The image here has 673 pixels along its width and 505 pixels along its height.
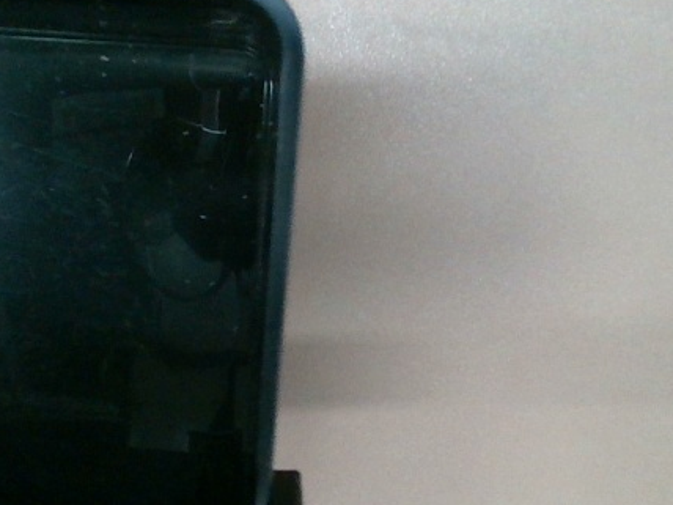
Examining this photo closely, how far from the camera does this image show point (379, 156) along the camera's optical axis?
0.703ft

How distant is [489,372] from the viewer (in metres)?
0.24

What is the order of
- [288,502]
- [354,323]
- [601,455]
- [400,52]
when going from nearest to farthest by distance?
1. [288,502]
2. [400,52]
3. [354,323]
4. [601,455]

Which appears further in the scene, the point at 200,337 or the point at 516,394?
the point at 516,394

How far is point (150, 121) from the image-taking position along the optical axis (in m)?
0.20

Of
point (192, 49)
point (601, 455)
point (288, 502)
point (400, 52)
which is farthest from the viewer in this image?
point (601, 455)

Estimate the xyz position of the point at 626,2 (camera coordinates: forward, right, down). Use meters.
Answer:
(0.205, 0.091, -0.079)

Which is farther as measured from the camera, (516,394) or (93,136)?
(516,394)

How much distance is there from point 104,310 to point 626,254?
19.2 cm

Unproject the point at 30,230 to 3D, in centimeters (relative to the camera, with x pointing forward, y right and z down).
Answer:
(20.6, -10.8, -0.8)

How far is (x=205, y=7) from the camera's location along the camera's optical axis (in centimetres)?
11.6

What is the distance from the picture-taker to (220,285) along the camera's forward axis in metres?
0.22

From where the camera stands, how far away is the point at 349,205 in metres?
0.22

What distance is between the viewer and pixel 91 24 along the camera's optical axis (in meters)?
0.15

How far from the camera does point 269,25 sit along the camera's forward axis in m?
0.11

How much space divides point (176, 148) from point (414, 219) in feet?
0.28

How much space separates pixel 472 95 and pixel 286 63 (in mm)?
117

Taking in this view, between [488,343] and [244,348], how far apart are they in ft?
0.31

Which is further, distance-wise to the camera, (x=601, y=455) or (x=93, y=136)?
(x=601, y=455)

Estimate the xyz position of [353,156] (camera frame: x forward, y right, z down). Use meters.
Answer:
(0.214, 0.005, -0.033)

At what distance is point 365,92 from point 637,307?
0.425 feet

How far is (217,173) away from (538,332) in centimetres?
13.4

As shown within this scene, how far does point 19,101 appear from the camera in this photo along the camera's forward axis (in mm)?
189
